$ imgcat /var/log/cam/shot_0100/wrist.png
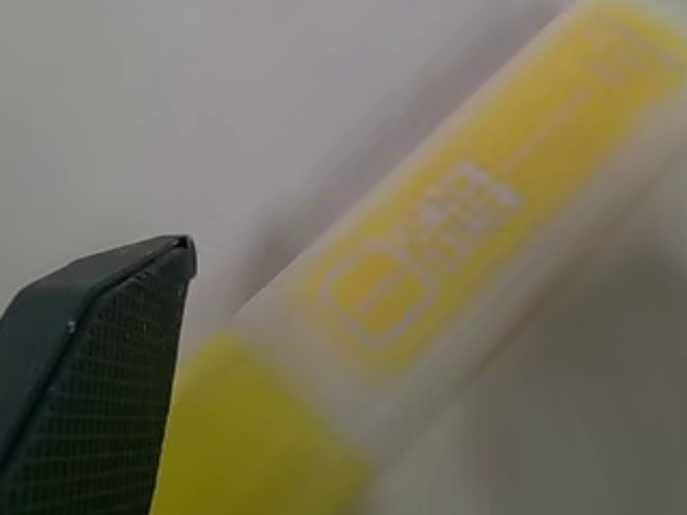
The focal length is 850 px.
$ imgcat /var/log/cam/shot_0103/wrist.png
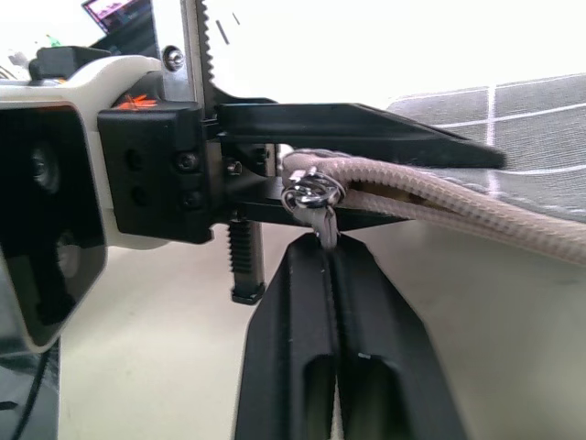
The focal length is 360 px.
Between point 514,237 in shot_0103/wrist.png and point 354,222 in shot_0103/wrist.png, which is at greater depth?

point 354,222 in shot_0103/wrist.png

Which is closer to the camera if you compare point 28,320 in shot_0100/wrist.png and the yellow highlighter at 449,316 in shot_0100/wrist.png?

point 28,320 in shot_0100/wrist.png

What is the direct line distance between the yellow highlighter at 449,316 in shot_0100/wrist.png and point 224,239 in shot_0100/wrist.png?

0.038 meters

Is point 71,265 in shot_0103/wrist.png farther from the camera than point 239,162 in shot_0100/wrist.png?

nope

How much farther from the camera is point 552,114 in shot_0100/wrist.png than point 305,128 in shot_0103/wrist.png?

0.022 meters

